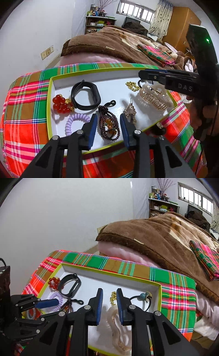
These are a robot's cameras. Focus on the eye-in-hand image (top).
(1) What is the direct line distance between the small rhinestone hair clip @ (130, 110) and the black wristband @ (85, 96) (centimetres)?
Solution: 9.6
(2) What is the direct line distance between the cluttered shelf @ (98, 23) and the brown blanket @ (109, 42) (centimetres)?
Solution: 190.9
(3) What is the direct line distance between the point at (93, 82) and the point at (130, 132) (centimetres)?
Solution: 14.8
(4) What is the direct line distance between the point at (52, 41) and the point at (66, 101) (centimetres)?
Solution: 111.0
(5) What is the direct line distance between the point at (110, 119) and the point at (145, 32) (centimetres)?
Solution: 242.6
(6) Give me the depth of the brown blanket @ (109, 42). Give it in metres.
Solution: 0.361
